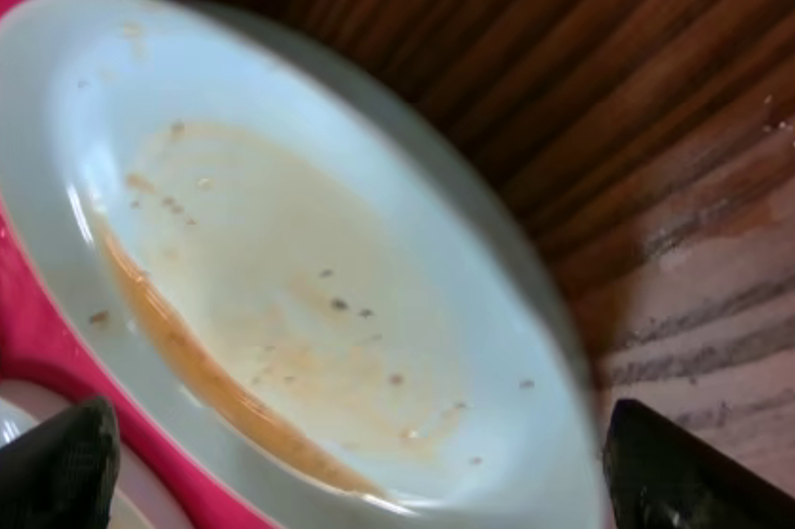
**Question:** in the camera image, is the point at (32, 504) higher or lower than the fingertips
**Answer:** Lower.

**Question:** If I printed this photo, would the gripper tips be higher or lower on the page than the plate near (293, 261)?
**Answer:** Lower.

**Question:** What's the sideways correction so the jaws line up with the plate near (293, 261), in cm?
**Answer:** Left by 1.6 cm.

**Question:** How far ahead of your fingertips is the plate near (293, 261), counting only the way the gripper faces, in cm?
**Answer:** Roughly 5.3 cm.

